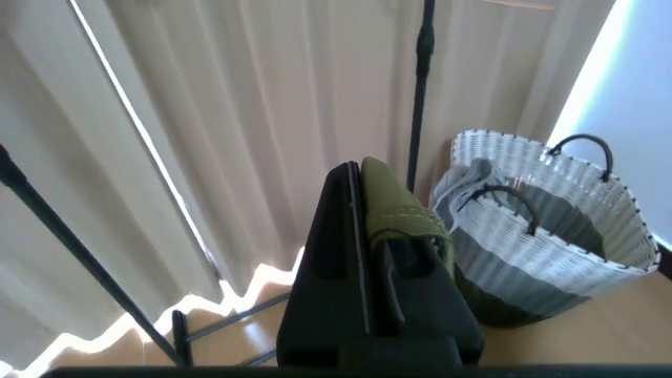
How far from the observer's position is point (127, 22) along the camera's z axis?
594 mm

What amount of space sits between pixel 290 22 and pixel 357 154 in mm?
442

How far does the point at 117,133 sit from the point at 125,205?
0.23 meters

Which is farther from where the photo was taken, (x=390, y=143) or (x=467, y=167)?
(x=390, y=143)

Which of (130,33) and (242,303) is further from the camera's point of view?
(242,303)

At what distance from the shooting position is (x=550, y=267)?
0.76 meters

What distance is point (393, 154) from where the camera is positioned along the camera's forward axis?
1080 mm

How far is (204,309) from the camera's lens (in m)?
1.15

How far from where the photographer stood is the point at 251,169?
2.792ft

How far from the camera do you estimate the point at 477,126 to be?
1.14 metres

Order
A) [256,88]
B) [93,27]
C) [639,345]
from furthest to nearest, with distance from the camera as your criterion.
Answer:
1. [639,345]
2. [256,88]
3. [93,27]

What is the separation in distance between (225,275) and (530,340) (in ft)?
3.09

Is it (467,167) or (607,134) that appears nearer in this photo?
(467,167)

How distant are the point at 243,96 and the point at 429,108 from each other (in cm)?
55.3

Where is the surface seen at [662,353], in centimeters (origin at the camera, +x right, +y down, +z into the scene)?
(93.5, 46.8, 95.5)

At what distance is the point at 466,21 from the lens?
0.87m

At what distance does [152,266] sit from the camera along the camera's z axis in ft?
3.23

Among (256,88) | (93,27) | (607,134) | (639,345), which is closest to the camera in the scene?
(93,27)

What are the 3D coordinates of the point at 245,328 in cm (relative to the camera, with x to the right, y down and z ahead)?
(-27.6, 45.1, 109.5)

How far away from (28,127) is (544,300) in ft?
3.88

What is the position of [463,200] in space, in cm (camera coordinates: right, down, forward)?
(31.0, 2.8, 79.8)

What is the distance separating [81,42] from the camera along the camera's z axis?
21.63 inches

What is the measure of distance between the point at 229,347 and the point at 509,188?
91.5 centimetres
